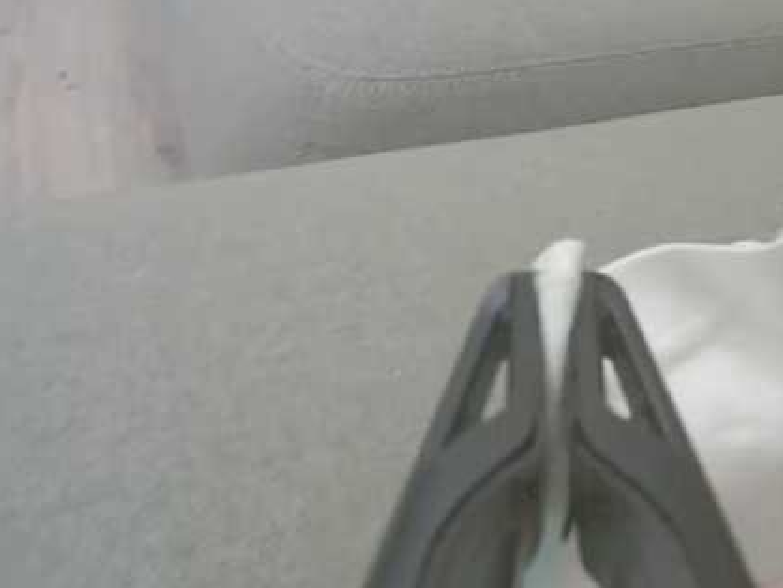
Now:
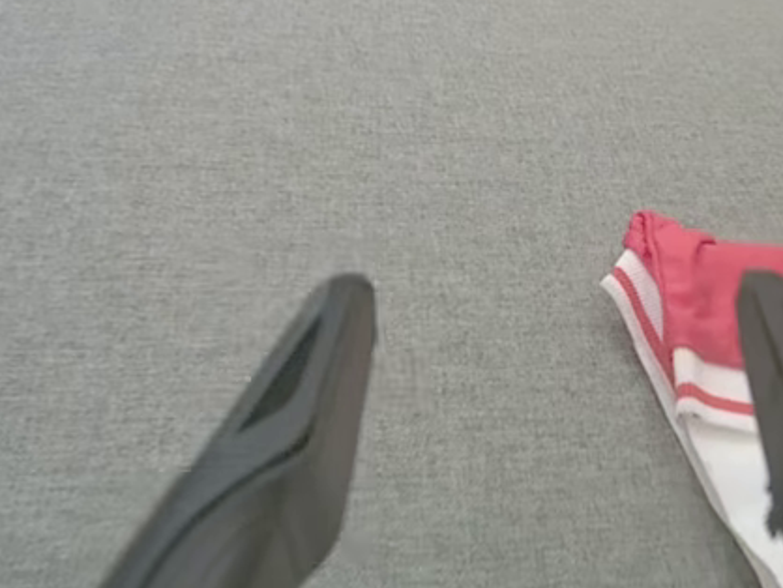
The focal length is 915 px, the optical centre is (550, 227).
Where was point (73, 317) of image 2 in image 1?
out of view
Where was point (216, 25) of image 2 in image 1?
[30, 440]
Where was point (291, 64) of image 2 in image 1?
[142, 490]
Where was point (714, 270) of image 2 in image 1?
out of view
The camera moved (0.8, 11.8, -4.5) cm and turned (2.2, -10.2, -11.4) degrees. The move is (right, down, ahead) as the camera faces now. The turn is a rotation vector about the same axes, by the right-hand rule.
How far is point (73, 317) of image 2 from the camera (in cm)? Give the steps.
Same point in image 1: out of view, so can't triangulate
Depth by eye ≈ 21.2 cm
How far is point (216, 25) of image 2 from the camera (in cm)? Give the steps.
Same point in image 1: (30, 440)
Lens distortion: small
Without the rotation = (30, 440) rotated by (-2.2, 10.2, 11.4) degrees = (192, 374)
Disparity in y = 374 − 25 = 349 px
Pixels from centre = 374 − 227 = 147 px
Depth = (focal length × move down − pixels from centre × move ahead) / disparity = (915 × 11.8 − 147 × (-4.5)) / 349 = (10797 − (-661.5)) / 349 = 11458.5 / 349 = 32.8 cm
